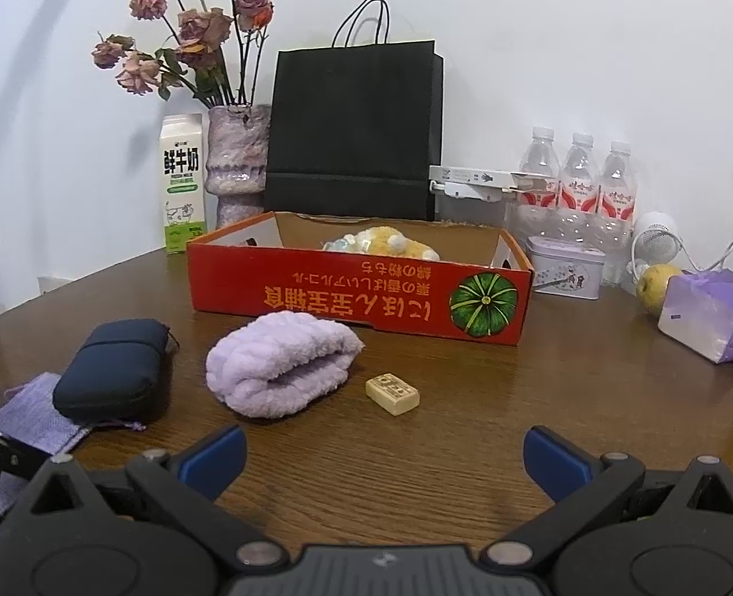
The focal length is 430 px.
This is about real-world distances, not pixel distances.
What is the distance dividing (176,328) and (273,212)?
0.888 feet

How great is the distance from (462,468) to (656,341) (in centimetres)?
31.7

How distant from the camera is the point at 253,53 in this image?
0.678 m

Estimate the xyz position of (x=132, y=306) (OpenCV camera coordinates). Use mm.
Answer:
(-263, 5, 427)

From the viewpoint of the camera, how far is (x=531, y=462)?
4.76 inches

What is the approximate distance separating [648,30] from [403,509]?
742mm

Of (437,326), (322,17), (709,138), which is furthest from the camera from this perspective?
(322,17)

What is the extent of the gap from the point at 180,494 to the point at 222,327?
32.6 cm

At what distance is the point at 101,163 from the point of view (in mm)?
872

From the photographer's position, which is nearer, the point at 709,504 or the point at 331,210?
the point at 709,504

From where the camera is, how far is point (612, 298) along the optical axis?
51.9 cm

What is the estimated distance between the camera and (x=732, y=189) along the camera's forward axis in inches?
19.34

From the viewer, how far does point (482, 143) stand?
2.035 ft

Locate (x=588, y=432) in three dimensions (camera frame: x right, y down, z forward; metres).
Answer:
(0.144, 0.086, 0.240)

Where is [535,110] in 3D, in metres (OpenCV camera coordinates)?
(0.256, -0.294, 0.578)

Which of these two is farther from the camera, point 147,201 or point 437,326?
point 147,201

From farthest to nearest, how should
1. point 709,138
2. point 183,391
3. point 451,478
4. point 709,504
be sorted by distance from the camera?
1. point 709,138
2. point 183,391
3. point 451,478
4. point 709,504

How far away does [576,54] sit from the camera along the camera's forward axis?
20.70 inches

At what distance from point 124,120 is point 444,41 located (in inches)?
28.38

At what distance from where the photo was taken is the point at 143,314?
0.406 m

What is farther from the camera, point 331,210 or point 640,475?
point 331,210

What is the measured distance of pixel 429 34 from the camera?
58.9 cm

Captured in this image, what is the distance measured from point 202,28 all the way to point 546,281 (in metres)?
0.592
